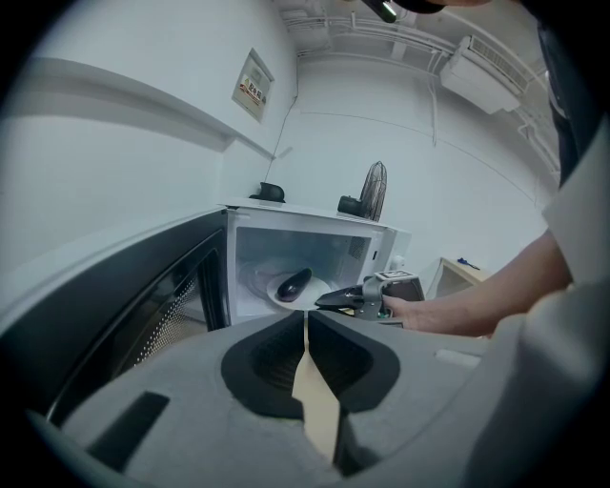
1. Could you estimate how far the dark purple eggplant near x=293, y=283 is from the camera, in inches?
Roughly 13.0 in
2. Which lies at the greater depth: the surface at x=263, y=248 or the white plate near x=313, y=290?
The surface at x=263, y=248
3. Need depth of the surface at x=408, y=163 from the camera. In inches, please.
Roughly 51.4 in
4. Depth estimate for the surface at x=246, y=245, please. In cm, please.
Roughly 46.7 cm
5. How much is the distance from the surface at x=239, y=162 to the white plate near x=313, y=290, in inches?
Roughly 48.6 in
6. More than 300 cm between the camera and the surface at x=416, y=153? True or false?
False
